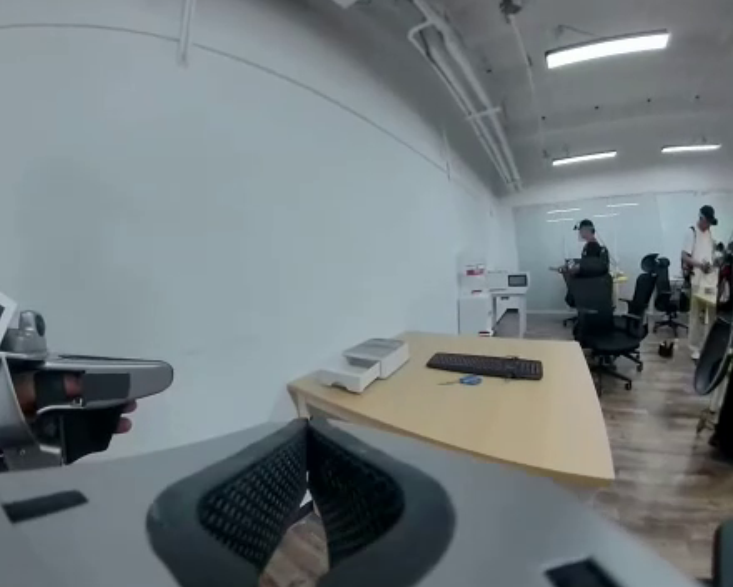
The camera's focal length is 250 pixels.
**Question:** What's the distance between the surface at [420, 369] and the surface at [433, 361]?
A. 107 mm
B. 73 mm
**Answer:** B

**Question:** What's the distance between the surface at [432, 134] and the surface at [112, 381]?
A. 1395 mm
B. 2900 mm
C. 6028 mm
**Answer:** B

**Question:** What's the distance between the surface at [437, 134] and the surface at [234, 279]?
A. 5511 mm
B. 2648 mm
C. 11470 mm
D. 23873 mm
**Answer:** B

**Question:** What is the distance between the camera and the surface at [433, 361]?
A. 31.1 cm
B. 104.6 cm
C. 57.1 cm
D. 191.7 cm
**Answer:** B

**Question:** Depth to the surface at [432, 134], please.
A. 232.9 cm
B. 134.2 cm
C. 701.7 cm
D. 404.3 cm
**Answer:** A

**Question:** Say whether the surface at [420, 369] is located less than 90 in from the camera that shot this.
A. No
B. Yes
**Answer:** B

